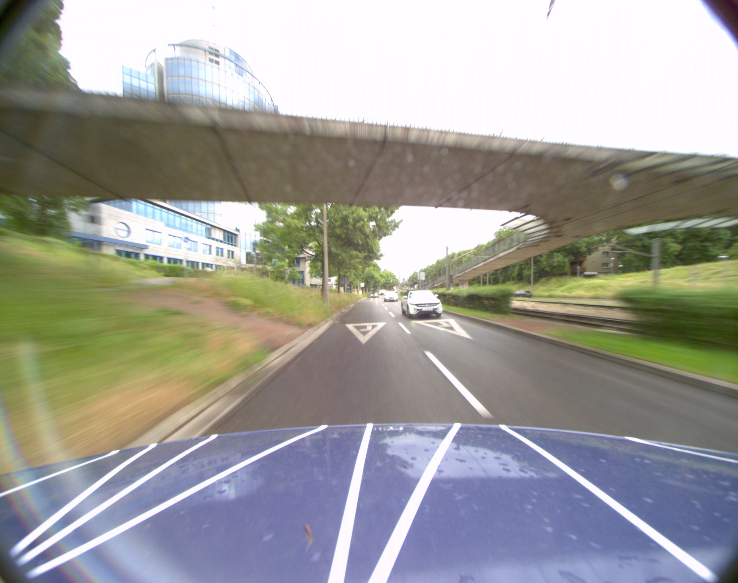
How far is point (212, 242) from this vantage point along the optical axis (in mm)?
49797

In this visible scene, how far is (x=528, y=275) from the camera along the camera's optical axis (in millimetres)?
59307

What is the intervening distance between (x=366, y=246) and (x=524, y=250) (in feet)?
48.2

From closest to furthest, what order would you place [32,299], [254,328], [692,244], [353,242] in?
1. [32,299]
2. [254,328]
3. [353,242]
4. [692,244]

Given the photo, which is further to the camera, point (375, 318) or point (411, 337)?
point (375, 318)

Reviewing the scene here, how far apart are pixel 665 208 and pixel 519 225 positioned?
645 centimetres

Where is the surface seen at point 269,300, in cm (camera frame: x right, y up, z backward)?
(-398, -23, -1022)

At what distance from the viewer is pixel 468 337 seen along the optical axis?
8404mm

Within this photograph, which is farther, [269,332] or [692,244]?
[692,244]

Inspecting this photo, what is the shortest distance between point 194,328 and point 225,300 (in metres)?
4.56

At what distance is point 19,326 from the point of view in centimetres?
363

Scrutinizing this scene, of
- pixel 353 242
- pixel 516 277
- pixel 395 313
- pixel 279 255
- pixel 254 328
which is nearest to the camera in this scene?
pixel 254 328

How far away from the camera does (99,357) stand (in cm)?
354

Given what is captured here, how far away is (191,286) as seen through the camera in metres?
9.32

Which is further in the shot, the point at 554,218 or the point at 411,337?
the point at 554,218

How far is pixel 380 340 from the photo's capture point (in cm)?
880

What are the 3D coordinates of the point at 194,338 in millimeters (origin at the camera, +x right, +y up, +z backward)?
(-3420, -865, -5049)

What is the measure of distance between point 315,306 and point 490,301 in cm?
966

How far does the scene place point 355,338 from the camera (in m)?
9.21

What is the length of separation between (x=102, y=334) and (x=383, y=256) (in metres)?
16.0

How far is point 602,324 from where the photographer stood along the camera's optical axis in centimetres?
1148

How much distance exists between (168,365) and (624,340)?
32.1 ft

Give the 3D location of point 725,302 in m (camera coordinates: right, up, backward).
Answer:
(6.88, -0.16, -5.02)
